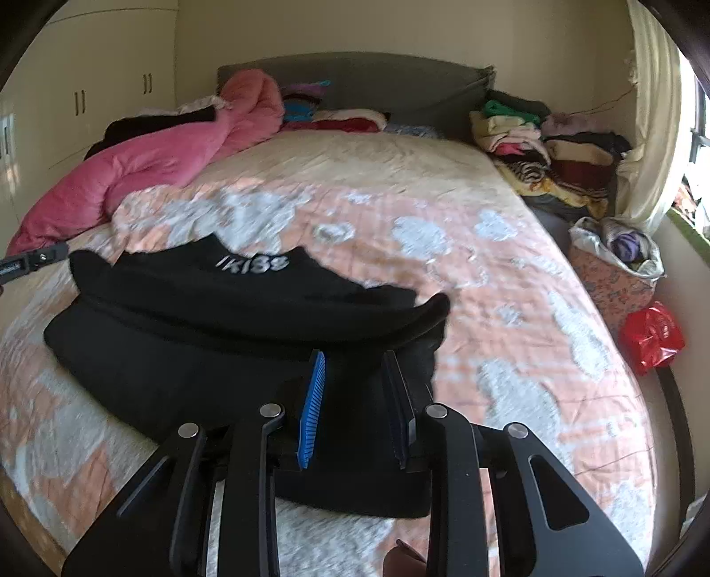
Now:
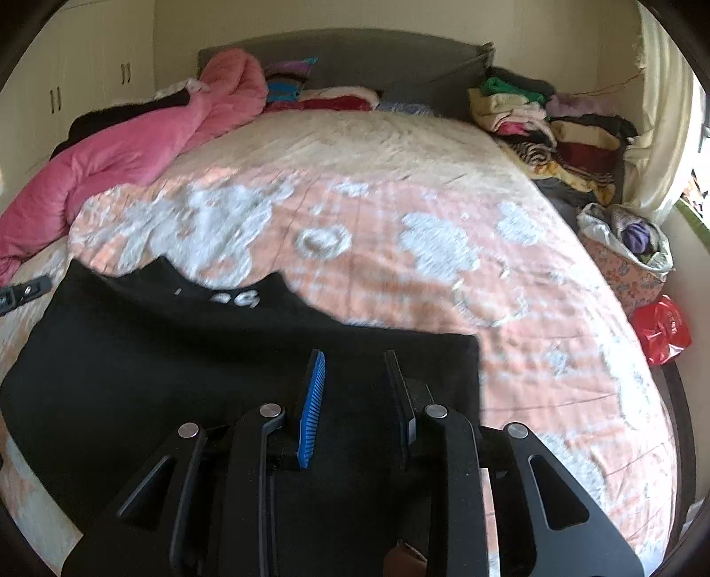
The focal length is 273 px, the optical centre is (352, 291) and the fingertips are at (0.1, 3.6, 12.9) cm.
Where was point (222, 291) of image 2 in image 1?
[261, 256]
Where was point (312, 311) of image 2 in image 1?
[324, 271]
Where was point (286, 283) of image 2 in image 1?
[306, 254]
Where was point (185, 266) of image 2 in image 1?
[228, 244]
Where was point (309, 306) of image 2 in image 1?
[322, 267]
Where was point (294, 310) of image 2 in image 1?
[312, 269]
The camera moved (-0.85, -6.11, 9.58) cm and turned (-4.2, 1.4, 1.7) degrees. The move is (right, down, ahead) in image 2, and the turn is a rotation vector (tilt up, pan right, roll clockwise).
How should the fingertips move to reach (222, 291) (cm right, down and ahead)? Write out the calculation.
Same point in image 1: (261, 256)
Lens distortion: small
Corrected for the turn = (261, 256) rotated by (4.2, -1.4, -1.7) degrees = (251, 238)
Disparity in y = 238 − 291 = -53 px
Pixels from centre = 238 − 291 = -53 px
Depth = (focal length × move down − pixels from centre × move ahead) / disparity = (273 × (-6.11) − (-53) × 9.58) / (-53) = (-1668.03 − (-507.74)) / (-53) = -1160.29 / (-53) = 21.9 cm
Right of the camera ≈ -11.4 cm
Down from the camera ≈ 0.0 cm
Offset = (right, down, depth) − fingertips = (-11.4, 0.0, 21.9) − (0.1, 3.6, 12.9) = (-11.5, -3.6, 9.0) cm
Between the fingers? no
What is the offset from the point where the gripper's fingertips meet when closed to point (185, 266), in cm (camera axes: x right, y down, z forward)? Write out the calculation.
Same point in image 1: (228, 244)
Lens distortion: significant, but it mostly cancels in the depth
Corrected for the turn = (228, 244) rotated by (4.2, -1.4, -1.7) degrees = (216, 226)
Disparity in y = 226 − 266 = -40 px
Pixels from centre = 226 − 291 = -65 px
Depth = (focal length × move down − pixels from centre × move ahead) / disparity = (273 × (-6.11) − (-65) × 9.58) / (-40) = (-1668.03 − (-622.7)) / (-40) = -1045.33 / (-40) = 26.1 cm
Right of the camera ≈ -18.5 cm
Down from the camera ≈ -2.8 cm
Offset = (right, down, depth) − fingertips = (-18.5, -2.8, 26.1) − (0.1, 3.6, 12.9) = (-18.6, -6.4, 13.2) cm
Between the fingers? no
